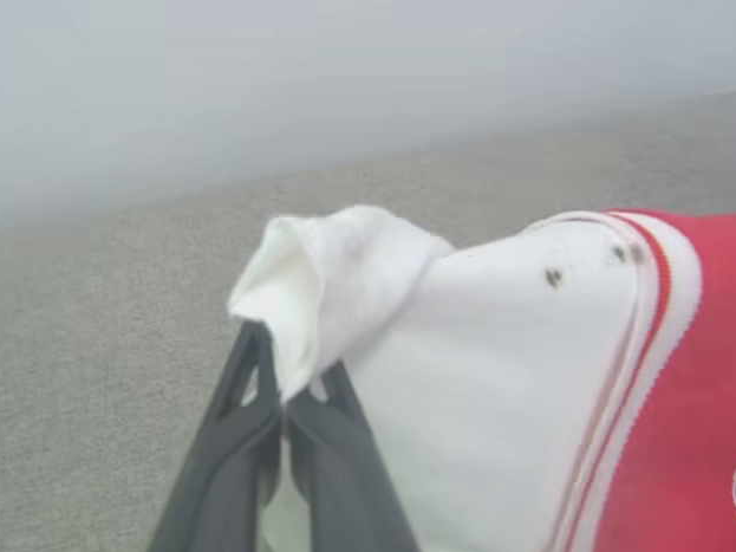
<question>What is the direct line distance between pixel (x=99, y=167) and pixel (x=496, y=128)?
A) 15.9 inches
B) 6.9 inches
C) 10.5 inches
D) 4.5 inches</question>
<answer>A)</answer>
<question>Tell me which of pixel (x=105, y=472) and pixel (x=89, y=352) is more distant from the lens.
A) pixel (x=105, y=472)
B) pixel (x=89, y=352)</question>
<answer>B)</answer>
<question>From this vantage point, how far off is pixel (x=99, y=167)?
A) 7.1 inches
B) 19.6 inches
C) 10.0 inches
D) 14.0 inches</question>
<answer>B)</answer>
